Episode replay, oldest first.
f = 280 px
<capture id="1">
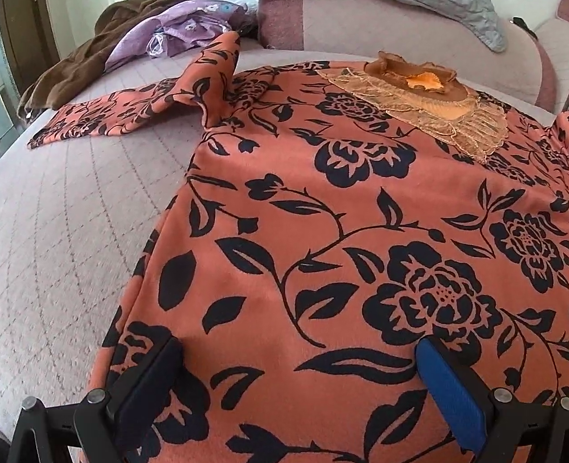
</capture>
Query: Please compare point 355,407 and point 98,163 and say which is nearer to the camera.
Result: Point 355,407
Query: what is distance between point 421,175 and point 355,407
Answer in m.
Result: ~0.145 meters
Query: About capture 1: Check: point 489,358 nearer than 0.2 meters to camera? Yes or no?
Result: Yes
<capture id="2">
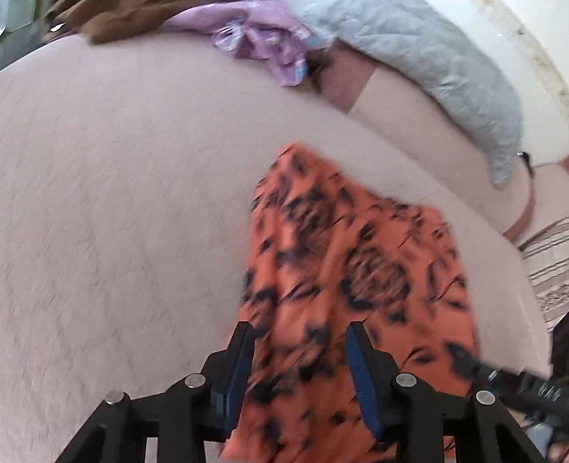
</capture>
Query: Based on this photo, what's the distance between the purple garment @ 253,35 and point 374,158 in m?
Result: ~0.299 meters
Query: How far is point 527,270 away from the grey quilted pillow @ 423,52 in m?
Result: ~0.749 meters
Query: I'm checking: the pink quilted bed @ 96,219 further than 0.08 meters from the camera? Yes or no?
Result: Yes
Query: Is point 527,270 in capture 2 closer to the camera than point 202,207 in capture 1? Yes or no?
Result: No
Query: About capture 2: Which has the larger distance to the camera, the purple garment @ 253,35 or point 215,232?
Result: The purple garment @ 253,35
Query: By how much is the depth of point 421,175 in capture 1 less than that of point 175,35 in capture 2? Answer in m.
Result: 0.239 meters
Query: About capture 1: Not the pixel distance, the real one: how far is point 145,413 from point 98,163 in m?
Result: ~0.235 meters
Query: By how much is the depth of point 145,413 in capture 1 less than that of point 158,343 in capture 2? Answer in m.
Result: 0.066 meters
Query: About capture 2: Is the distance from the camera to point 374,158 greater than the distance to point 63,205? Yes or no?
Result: Yes
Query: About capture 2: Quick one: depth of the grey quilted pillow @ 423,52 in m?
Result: ~0.398 meters
